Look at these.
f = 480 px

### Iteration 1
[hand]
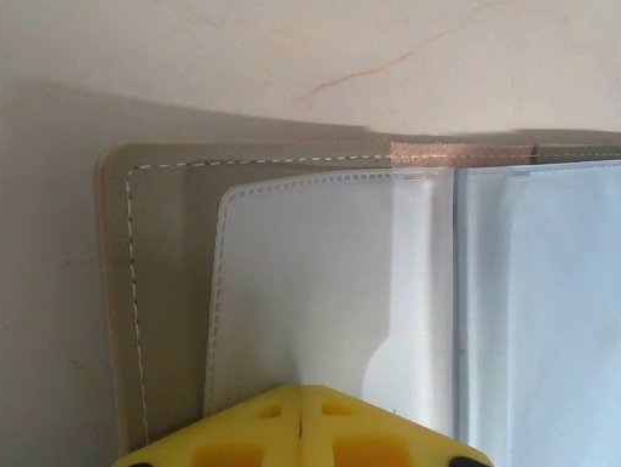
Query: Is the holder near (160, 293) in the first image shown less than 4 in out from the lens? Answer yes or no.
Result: yes

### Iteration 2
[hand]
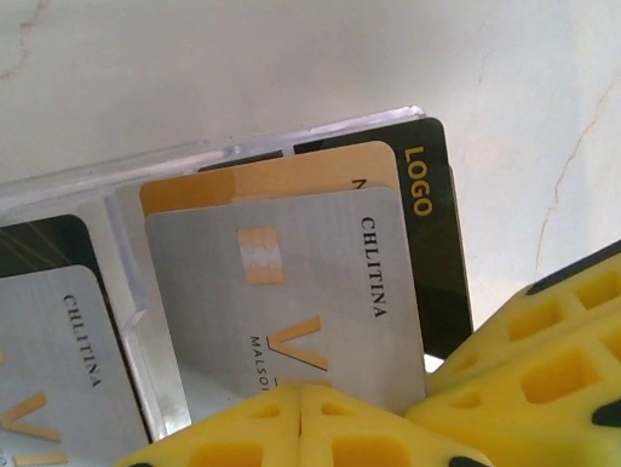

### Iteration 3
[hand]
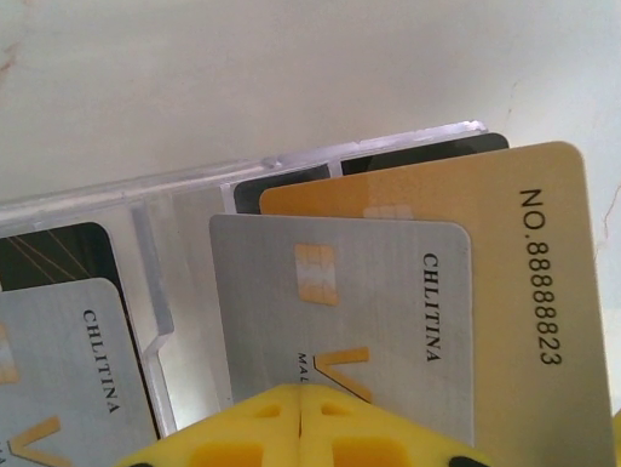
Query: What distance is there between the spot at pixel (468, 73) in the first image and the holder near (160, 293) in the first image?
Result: That's roughly 3.3 in.

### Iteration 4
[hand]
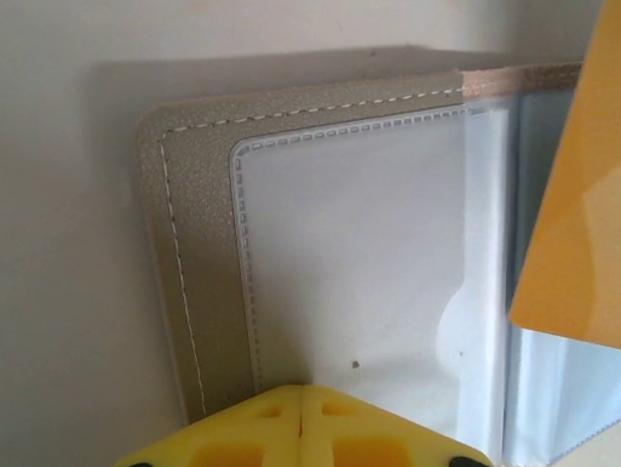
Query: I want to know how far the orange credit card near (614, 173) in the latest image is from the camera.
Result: That's 3.1 in.

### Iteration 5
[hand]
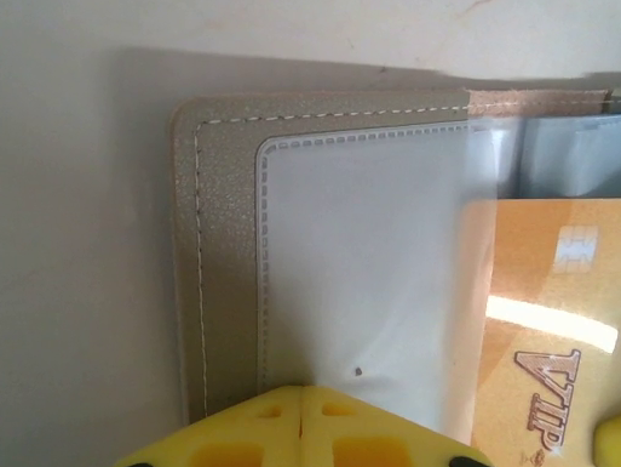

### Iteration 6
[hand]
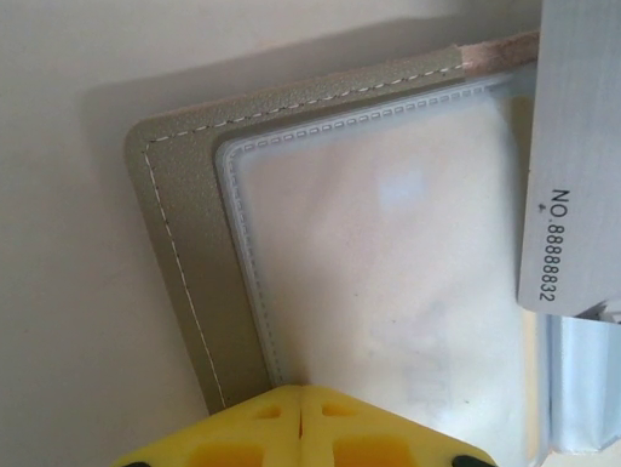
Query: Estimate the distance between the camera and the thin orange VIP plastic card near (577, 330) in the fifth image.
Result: Its depth is about 4.7 in.
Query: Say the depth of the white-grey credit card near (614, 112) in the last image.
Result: The white-grey credit card near (614, 112) in the last image sits about 3.1 in away.
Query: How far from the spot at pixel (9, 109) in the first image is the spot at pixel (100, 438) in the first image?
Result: approx 2.2 in
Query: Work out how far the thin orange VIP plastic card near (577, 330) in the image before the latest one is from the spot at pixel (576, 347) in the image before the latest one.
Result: Best guess: 0.2 in.
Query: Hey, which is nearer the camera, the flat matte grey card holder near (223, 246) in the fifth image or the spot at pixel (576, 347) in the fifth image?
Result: The closer one is the flat matte grey card holder near (223, 246) in the fifth image.
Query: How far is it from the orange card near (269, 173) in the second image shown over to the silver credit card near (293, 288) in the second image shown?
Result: It's about 0.9 in.
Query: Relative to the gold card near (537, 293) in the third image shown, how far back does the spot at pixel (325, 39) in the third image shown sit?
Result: 3.1 in behind.
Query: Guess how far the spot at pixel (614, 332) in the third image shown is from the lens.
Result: Around 10.0 in.
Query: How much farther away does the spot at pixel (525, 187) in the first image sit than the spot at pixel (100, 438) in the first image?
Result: The gap is 1.3 in.
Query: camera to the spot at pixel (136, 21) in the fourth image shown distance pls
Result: Close to 2.6 in.
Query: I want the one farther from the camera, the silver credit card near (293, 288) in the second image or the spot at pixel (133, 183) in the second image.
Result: The spot at pixel (133, 183) in the second image is further.
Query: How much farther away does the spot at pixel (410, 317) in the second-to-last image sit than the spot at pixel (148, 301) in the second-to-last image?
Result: Roughly 1.0 in.
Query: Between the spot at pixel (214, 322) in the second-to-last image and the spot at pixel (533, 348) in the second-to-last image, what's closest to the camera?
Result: The closer one is the spot at pixel (214, 322) in the second-to-last image.
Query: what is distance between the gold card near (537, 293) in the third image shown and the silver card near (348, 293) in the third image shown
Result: They're about 1.2 in apart.
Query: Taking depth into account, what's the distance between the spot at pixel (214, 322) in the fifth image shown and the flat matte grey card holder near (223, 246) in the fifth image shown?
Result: Best guess: 0.5 in.
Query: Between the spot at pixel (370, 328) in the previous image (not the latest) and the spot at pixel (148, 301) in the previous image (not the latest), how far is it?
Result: roughly 1.8 in
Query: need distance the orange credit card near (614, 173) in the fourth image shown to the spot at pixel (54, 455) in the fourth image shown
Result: It's about 4.0 in.
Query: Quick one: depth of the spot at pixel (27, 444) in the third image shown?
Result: I'd say 3.8 in.
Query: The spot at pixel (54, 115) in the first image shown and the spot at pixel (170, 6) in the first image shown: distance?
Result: 1.0 in
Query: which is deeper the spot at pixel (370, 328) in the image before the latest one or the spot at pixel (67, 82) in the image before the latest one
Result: Looks like the spot at pixel (370, 328) in the image before the latest one.
